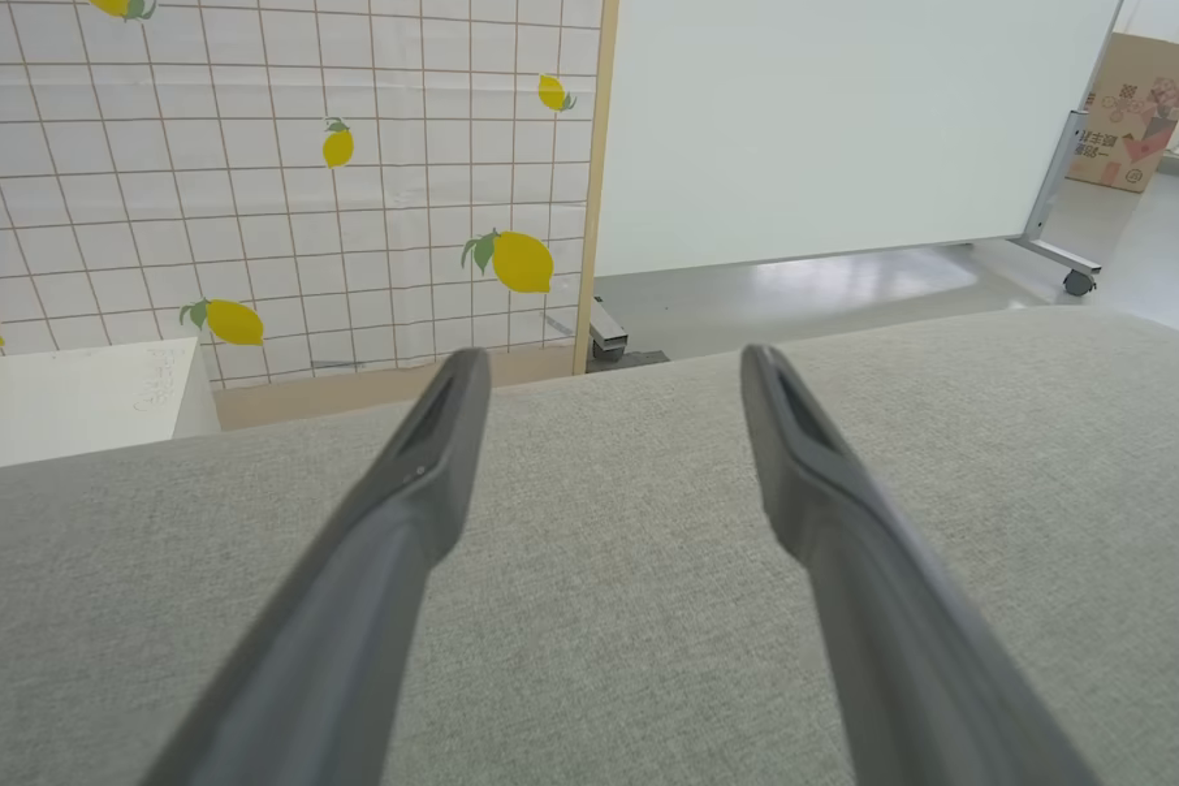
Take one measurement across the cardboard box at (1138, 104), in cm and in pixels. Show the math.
True span ≈ 49.8 cm
Edges: (1108, 186), (1163, 40)
Span in the image = sqrt((1163 - 1108)^2 + (186 - 40)^2) = 156 px
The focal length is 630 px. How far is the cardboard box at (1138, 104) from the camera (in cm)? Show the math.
Distance = focal length * true span / span in the image = 630 * 49.8 / 156 = 201.1 cm
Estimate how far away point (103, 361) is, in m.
0.65
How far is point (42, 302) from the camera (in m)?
0.63
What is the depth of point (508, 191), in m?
0.76
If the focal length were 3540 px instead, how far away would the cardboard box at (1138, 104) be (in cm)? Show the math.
Distance = focal length * true span / span in the image = 3540 * 49.8 / 156 = 1130.1 cm
